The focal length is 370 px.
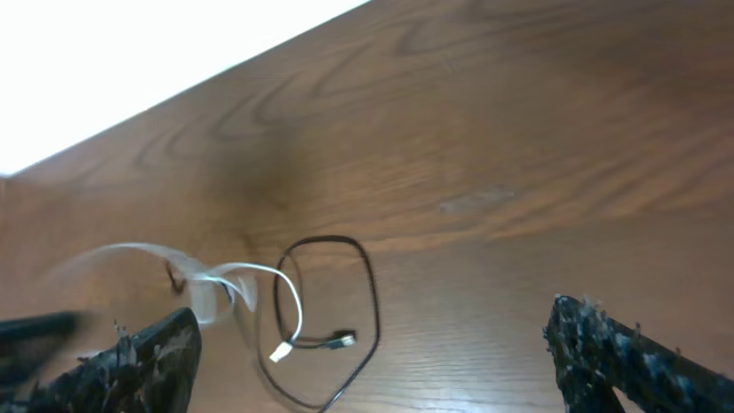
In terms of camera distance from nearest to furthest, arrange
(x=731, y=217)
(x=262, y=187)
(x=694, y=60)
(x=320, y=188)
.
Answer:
(x=731, y=217) < (x=694, y=60) < (x=320, y=188) < (x=262, y=187)

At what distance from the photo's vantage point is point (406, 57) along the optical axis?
47.7 cm

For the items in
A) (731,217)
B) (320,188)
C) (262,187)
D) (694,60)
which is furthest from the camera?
(262,187)

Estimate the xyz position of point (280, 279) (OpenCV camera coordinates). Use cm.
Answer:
(-11.4, 10.2, 50.8)

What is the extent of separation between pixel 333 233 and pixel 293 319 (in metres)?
0.126

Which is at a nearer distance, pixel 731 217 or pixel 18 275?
pixel 731 217

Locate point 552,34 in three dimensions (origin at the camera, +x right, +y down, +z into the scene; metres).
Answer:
(0.206, -0.186, 0.403)

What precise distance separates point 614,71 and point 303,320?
1.475 ft

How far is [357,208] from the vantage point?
0.474 meters

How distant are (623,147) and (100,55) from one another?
69.7 cm

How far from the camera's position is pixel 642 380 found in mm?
64

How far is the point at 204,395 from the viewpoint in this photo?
535 mm

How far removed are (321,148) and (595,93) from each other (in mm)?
326

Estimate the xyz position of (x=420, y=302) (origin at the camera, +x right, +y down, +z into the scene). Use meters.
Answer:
(0.064, 0.110, 0.419)

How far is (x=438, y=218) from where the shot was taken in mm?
425

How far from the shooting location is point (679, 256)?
1.066 feet

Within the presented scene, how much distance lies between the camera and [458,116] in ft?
1.426

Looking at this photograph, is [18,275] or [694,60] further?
[18,275]

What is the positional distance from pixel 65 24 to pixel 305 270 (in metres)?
0.458

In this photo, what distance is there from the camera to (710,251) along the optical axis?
31.6cm

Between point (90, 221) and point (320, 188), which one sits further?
point (90, 221)

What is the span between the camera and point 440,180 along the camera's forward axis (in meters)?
0.431

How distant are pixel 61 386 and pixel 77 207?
885 millimetres
